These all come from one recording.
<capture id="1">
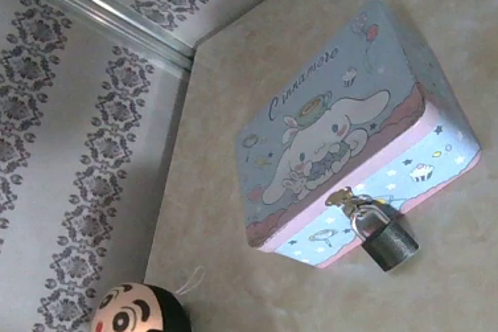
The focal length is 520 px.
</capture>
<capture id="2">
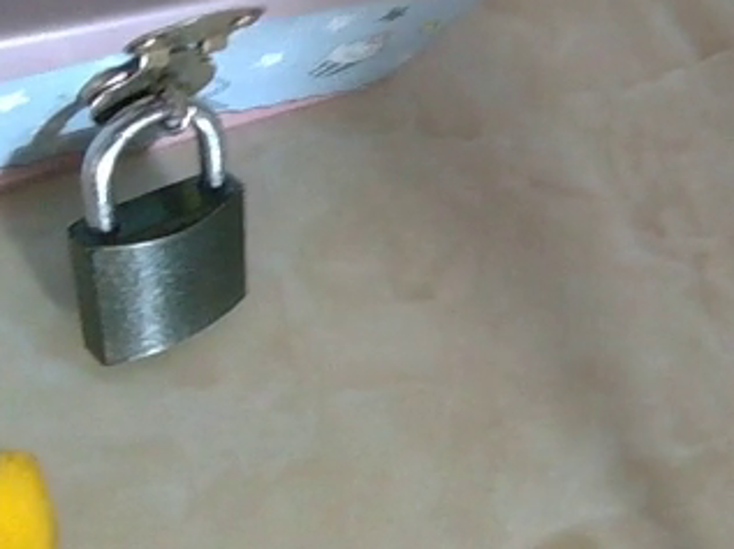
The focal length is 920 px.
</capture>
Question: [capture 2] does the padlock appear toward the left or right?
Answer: Left.

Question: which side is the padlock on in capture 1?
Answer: Right.

